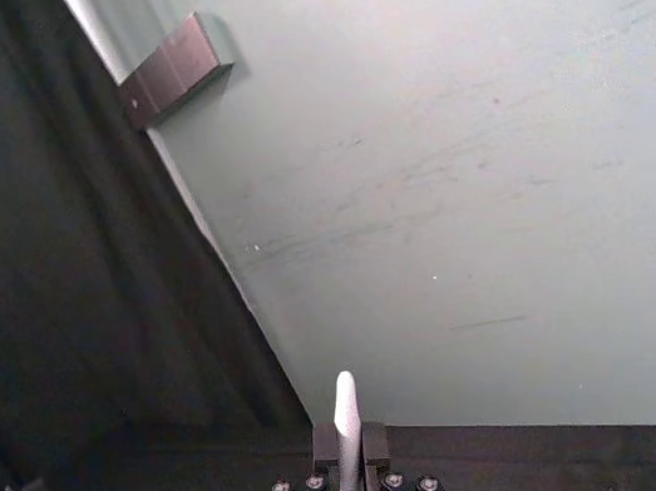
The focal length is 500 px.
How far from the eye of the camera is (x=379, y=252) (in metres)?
0.796

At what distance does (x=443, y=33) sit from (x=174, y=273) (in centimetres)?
63.6

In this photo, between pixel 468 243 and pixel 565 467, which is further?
pixel 468 243

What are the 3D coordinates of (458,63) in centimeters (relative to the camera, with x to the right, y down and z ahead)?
(16.3, -22.8, 62.2)

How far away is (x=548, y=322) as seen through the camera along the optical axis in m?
0.698

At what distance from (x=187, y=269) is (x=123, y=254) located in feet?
0.395

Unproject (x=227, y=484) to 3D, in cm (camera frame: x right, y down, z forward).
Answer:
(-11.2, 26.7, 54.3)

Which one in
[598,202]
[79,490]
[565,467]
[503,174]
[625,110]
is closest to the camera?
[565,467]

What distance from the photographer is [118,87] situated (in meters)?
0.902

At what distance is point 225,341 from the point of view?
0.973m

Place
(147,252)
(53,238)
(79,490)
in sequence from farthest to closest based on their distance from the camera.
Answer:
(147,252) → (53,238) → (79,490)

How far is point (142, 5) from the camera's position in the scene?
0.835m

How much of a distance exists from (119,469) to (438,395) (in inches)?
20.52

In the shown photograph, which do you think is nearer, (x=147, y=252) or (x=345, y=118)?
(x=345, y=118)

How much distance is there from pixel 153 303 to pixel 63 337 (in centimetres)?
16.5

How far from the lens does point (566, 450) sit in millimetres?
380

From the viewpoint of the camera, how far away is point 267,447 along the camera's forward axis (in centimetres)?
57.2

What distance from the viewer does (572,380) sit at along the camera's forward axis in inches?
28.18

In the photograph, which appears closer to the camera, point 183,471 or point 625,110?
point 625,110

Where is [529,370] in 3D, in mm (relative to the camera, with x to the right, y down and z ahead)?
(302, 187, 743)

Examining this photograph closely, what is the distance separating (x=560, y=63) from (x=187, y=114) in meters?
0.609

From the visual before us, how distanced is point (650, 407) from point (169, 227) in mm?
828

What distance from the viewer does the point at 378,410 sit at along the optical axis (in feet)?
3.073
